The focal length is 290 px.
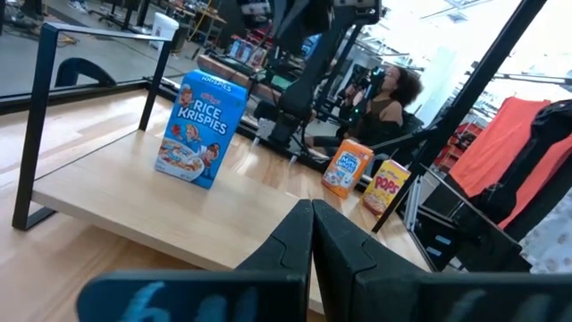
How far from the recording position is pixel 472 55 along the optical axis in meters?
4.33

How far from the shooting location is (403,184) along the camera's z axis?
65.0 cm

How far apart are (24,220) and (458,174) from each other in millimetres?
3901

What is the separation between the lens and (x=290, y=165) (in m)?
0.72

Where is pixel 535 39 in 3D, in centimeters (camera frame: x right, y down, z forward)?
(313.6, -155.7, 361.8)

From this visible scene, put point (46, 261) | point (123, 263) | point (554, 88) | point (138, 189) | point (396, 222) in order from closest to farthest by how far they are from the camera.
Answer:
point (46, 261), point (123, 263), point (138, 189), point (396, 222), point (554, 88)

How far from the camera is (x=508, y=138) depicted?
2.98 metres

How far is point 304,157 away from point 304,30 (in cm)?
44.2

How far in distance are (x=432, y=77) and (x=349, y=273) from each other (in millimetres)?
5222

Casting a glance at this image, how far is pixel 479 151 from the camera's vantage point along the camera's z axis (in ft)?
10.77

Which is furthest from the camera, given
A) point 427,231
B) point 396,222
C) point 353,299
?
point 427,231

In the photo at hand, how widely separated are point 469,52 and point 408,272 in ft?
17.57

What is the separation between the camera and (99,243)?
28.0 centimetres

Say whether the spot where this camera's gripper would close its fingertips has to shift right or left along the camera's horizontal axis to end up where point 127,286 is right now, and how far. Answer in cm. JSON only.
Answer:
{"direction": "left", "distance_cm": 2.9}

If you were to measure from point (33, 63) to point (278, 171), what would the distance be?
9.640 ft

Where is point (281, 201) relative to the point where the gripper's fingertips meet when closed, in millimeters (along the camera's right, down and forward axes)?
(-20, 38, 319)

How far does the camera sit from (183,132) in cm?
33.2

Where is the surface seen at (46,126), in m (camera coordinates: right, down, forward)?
(-0.339, -0.051, 0.401)

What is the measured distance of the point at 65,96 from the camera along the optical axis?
1.580 ft

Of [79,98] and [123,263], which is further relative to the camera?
[79,98]

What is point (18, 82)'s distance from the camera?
208.9 centimetres

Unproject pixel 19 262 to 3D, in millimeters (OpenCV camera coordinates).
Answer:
(-214, 79, 228)

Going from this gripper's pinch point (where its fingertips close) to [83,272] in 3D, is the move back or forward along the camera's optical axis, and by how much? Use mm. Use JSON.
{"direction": "forward", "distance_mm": 137}

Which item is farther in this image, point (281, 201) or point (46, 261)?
point (281, 201)

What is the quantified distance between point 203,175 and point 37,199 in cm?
15.8

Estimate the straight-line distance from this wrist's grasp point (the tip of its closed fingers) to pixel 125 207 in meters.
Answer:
0.23

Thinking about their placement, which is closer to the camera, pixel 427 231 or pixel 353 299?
pixel 353 299
